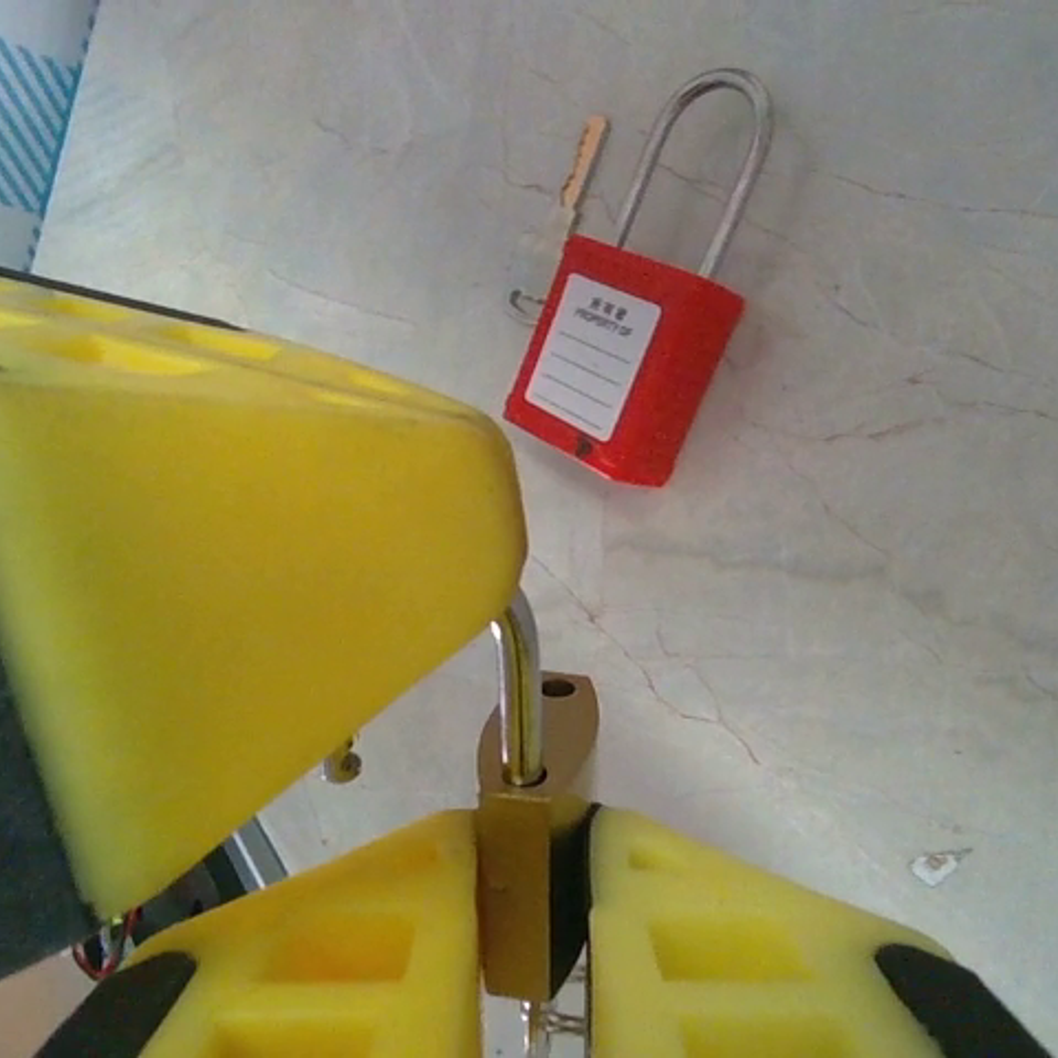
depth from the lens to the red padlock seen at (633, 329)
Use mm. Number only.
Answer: 180
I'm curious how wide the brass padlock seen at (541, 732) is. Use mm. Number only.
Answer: 12
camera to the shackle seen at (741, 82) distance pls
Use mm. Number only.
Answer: 178
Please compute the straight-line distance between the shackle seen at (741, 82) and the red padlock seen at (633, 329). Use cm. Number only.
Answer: 5.6
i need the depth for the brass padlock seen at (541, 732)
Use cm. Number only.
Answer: 8.7
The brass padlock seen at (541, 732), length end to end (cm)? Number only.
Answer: 3.2
